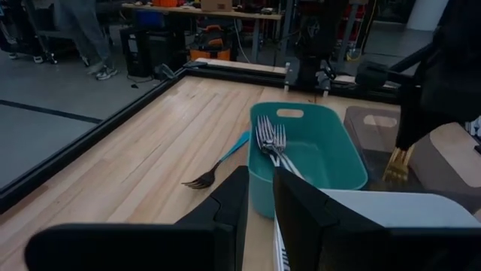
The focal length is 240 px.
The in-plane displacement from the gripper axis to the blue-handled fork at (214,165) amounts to 57 mm left and 128 mm down.
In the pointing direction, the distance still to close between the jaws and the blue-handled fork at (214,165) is 270 mm.
